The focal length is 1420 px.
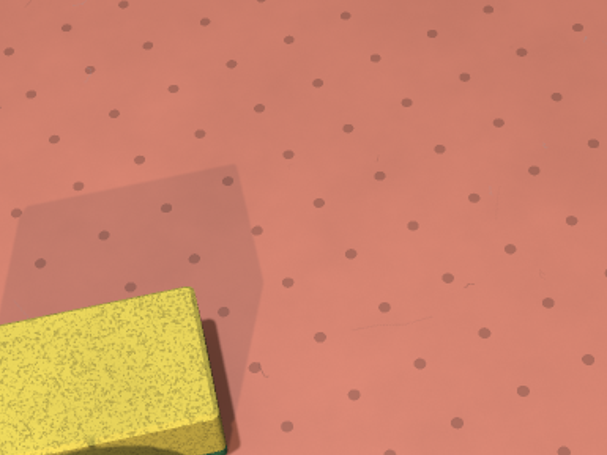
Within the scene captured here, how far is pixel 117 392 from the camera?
0.58 m

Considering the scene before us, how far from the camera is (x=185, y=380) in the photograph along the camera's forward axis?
58.4cm

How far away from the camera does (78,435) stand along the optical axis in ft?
1.88

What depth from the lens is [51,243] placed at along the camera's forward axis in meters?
0.67

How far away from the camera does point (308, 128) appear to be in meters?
0.70

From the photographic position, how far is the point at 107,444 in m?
0.57

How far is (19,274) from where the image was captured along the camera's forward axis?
26.20 inches

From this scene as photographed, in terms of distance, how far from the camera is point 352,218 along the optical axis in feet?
2.21
